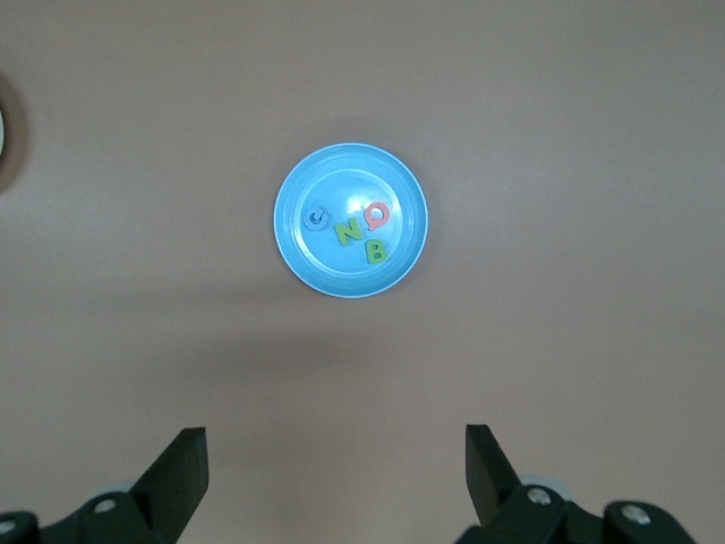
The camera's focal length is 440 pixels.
Input: Estimate the camera's range to the spot at <644, 458>. (in mm)
Output: 604 millimetres
Input: What distance is the spot at <275, 121> from the camera at? (in mm)
Output: 574 millimetres
Input: In the actual world, the spot at <192, 84> is how far from the spot at <644, 458>? (in mm)
Output: 797 millimetres
Input: Report the depth value at the spot at <198, 175>. (in mm)
Output: 584 millimetres
Input: How far do you reckon the spot at <275, 121> is from the spot at <339, 100>? (in mm)
Output: 88 millimetres
Input: Can you measure the spot at <424, 28> to the spot at <198, 175>? (in mm)
Output: 350 millimetres
